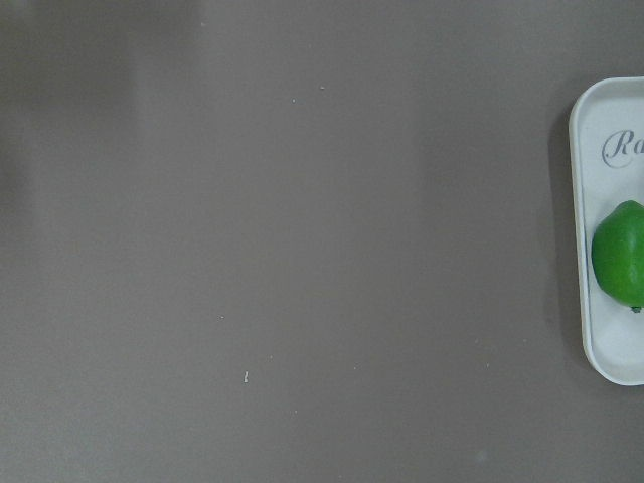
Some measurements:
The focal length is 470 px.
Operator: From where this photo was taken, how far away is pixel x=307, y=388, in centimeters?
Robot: 32.6 centimeters
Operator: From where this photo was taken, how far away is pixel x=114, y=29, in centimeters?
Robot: 30.8 centimeters
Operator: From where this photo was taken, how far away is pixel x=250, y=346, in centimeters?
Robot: 32.1 centimeters
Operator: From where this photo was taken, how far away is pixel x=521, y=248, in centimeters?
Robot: 33.9 centimeters
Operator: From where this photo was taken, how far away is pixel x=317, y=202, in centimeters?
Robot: 32.4 centimeters
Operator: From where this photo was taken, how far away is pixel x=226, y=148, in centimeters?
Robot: 31.7 centimeters
